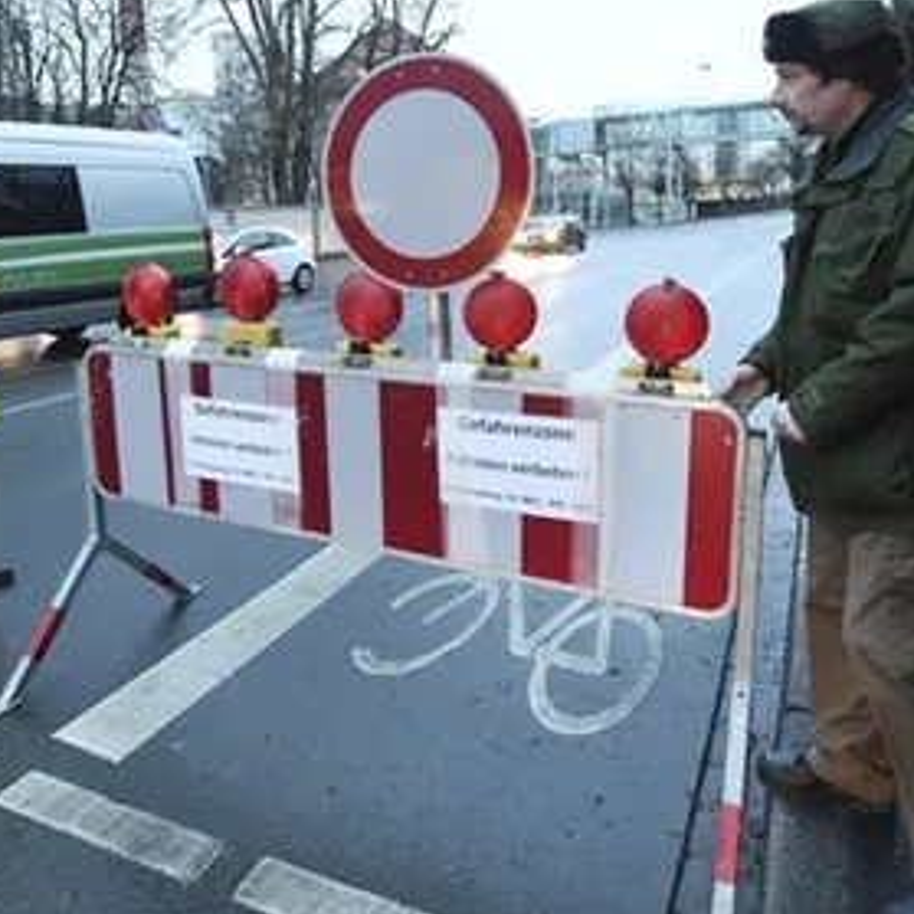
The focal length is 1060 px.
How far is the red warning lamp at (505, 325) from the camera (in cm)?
252.7
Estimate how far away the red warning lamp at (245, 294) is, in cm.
313.5
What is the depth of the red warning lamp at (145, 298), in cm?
343.5
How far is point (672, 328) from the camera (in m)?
2.30
